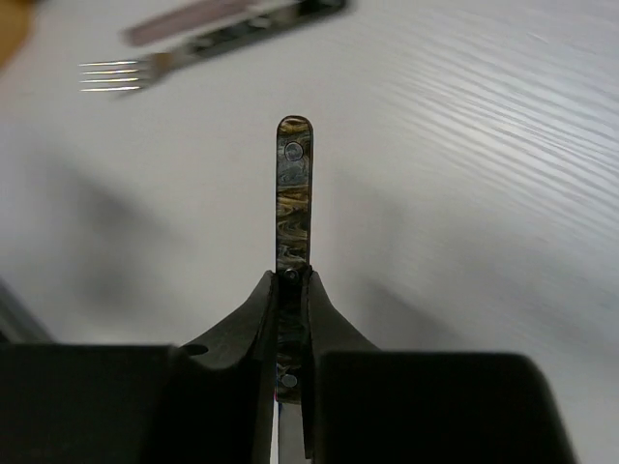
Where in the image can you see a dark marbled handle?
(293, 188)

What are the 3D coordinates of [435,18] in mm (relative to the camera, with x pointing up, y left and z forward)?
(116, -66, 198)

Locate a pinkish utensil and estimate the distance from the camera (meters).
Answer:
(192, 19), 0.267 meters

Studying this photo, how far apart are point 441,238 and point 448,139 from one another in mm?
52

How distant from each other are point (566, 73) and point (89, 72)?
1.165 feet

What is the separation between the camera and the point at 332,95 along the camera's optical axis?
22.7 cm

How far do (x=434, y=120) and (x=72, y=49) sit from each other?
33.0 centimetres

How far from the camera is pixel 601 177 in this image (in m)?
0.171

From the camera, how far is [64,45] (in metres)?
0.342

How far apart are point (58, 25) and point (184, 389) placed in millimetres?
429

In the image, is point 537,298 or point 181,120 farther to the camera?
point 181,120

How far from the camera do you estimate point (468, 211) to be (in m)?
0.197

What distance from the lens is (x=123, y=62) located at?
30.7 cm

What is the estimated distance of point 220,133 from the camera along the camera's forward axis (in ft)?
0.879

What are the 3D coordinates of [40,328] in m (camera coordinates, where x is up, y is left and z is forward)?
(-0.096, 0.288, 0.399)

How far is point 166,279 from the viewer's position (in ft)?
0.995

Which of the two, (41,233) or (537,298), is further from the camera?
(41,233)

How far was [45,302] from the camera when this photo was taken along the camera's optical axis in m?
0.388

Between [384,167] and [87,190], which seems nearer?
[384,167]
